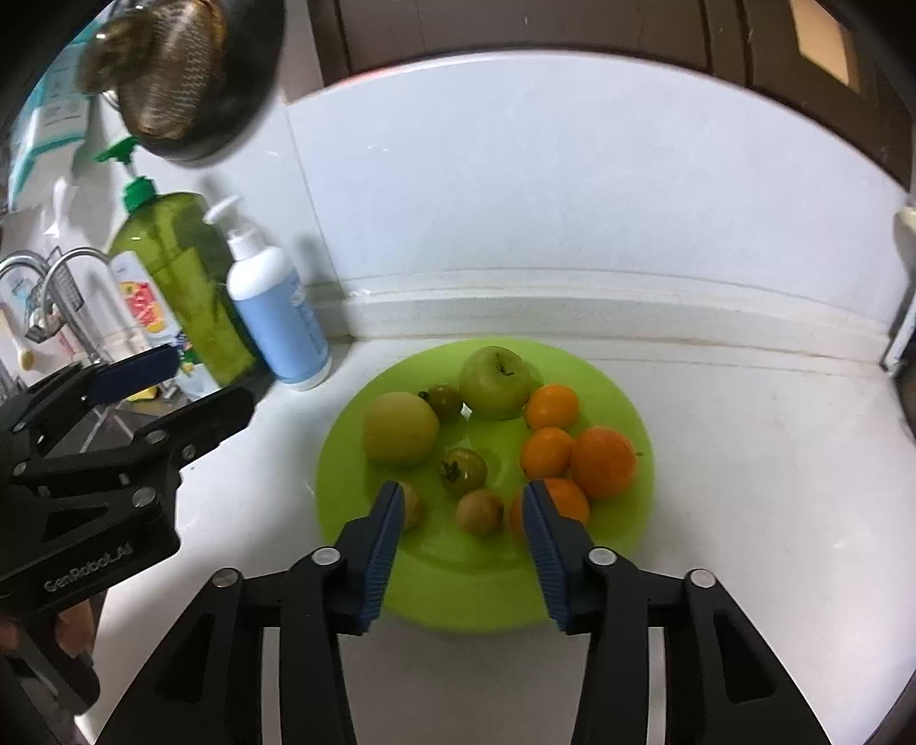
Query: If a vertical crop line were drawn between the green dish-soap bottle seen at (x=179, y=275) and the yellow-green fruit seen at (x=399, y=425), which side, right or left, should you keep to retain the yellow-green fruit seen at (x=399, y=425)?
Result: Right.
Query: To carry something from the yellow-green fruit seen at (x=399, y=425) over to the green dish-soap bottle seen at (x=179, y=275), which direction in the camera image does the arm travel, left or right?
Result: Left.
